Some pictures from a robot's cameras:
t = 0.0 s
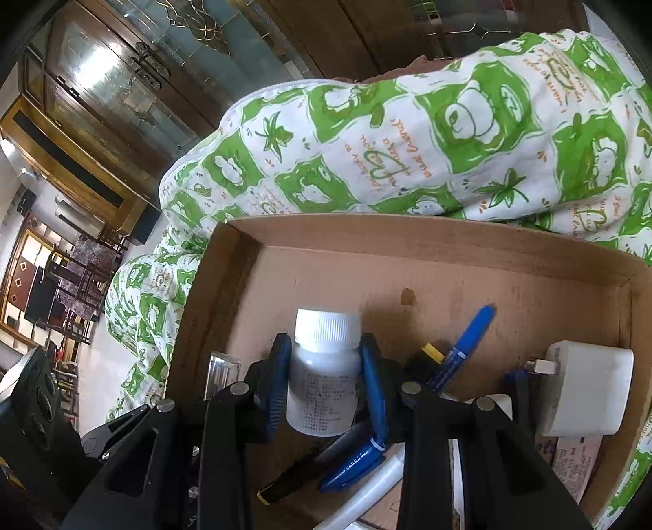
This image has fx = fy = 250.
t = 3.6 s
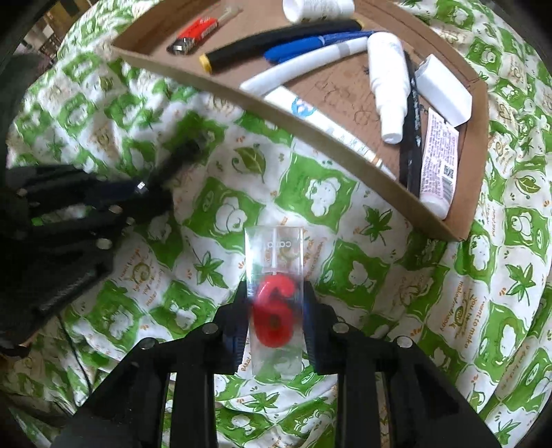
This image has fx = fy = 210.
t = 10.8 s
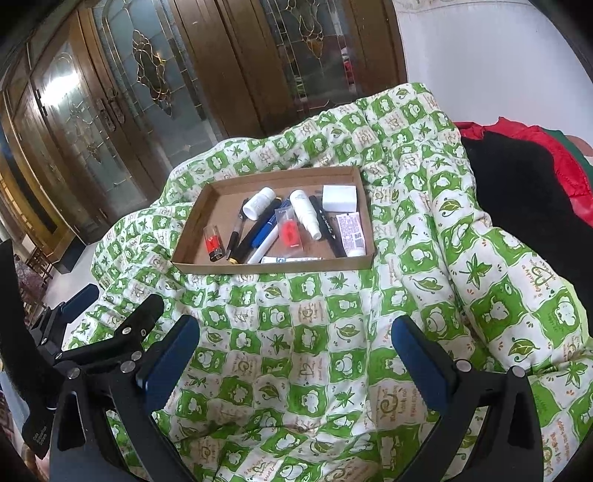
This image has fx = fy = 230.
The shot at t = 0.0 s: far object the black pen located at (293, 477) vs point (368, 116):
The black pen located at (293, 477).
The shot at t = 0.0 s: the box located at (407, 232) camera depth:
13 cm.
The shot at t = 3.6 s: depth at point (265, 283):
11 cm.
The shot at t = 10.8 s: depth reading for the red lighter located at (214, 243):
36 cm.
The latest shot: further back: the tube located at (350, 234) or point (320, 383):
The tube located at (350, 234).
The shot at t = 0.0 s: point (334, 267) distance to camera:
17 cm.
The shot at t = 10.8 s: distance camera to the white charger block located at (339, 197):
36 cm.
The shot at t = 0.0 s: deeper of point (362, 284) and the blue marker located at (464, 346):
Point (362, 284).
